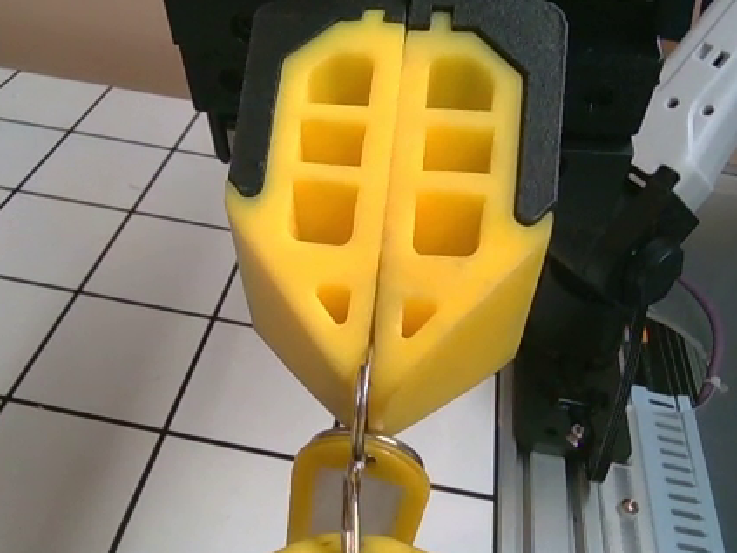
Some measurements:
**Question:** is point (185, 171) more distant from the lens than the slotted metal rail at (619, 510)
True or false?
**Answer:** true

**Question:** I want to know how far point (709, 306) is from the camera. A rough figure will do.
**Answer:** 0.55 m from the camera.

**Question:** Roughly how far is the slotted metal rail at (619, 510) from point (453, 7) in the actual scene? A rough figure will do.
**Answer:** Roughly 0.36 m.

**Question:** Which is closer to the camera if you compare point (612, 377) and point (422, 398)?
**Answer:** It's point (422, 398).

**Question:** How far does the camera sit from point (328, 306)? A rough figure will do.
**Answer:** Around 0.10 m.

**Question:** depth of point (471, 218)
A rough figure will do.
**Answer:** Roughly 0.11 m.

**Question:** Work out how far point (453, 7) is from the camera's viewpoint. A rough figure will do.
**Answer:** Around 0.12 m.

